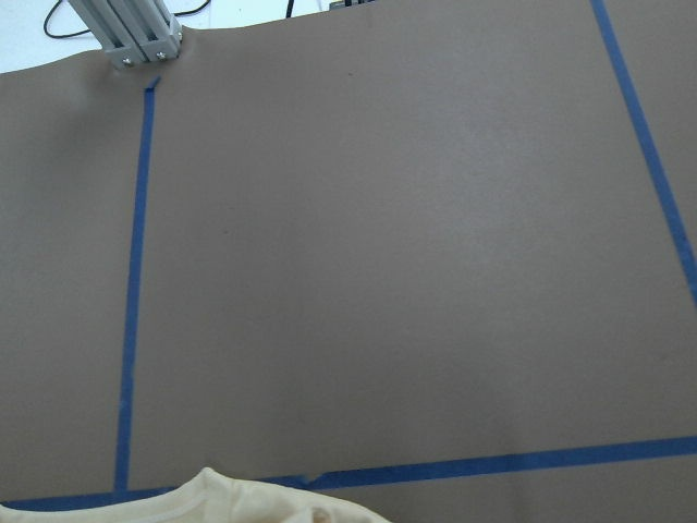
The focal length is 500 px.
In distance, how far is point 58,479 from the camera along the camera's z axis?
1.141ft

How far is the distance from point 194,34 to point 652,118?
40.7cm

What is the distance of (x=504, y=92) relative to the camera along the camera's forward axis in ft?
1.344

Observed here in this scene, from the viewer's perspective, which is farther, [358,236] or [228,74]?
[228,74]

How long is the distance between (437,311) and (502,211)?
0.090m

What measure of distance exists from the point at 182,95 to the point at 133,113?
0.048 meters

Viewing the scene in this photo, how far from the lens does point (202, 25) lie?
0.637 metres

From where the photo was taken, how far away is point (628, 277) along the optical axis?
341 millimetres

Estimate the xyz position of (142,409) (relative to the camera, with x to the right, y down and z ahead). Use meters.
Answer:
(-0.148, 0.106, 0.358)

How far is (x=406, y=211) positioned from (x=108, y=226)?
24.7 cm

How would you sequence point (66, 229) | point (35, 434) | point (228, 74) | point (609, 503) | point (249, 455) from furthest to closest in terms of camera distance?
point (228, 74) → point (66, 229) → point (35, 434) → point (249, 455) → point (609, 503)

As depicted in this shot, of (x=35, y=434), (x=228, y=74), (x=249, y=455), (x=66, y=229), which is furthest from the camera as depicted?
(x=228, y=74)

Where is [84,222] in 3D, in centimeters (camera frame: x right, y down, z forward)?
(-22.4, -3.1, 42.5)

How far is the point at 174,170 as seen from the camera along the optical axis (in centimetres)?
43.0

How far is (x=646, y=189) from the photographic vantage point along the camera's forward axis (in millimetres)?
361

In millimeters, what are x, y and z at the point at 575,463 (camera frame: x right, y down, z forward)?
(137, 123, 305)

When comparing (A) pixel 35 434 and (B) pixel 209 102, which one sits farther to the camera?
(B) pixel 209 102

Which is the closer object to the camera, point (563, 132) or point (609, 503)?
point (609, 503)

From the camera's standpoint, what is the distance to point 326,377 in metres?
0.346

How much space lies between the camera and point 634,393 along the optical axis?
31.4cm

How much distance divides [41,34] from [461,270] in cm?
66.5

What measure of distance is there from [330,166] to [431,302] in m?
0.140

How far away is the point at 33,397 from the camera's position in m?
0.373
